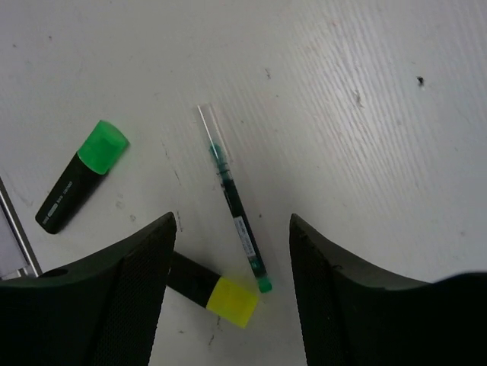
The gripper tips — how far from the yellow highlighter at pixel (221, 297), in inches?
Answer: Roughly 3.5 in.
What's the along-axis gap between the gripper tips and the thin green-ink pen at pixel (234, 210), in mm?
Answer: 41 mm ahead.
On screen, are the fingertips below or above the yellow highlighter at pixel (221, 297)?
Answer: The fingertips appear above the yellow highlighter at pixel (221, 297) in the picture.
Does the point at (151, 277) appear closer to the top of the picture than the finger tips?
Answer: No.
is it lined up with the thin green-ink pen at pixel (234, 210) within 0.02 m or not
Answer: no
